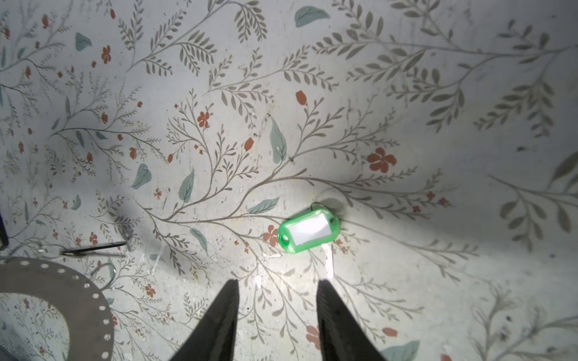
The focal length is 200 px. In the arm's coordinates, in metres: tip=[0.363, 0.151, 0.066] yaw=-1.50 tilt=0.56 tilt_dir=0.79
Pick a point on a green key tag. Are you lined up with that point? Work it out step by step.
Green key tag: pixel (312, 229)
Spot straight below the gripper: (304, 249)
Gap right in the image ≈ 0.005 m
Gap up in the image ≈ 0.014 m
Image right, in the arm's axes = (cos(yaw), sin(yaw)) = (cos(-1.50), sin(-1.50)) = (0.071, -0.997)
Image up, in the arm's axes = (-sin(yaw), cos(yaw)) = (0.997, 0.071)
Move = gap right × image right + gap up × image up = 0.005 × (0.071, -0.997) + 0.014 × (0.997, 0.071) = (0.014, -0.004) m
New position = tip + move = (0.363, 0.151) + (0.014, -0.004) = (0.377, 0.147) m
Length of the move = √(0.014² + (-0.004)²) = 0.015 m
Lined up (within 0.02 m)? 0.015 < 0.02, so yes
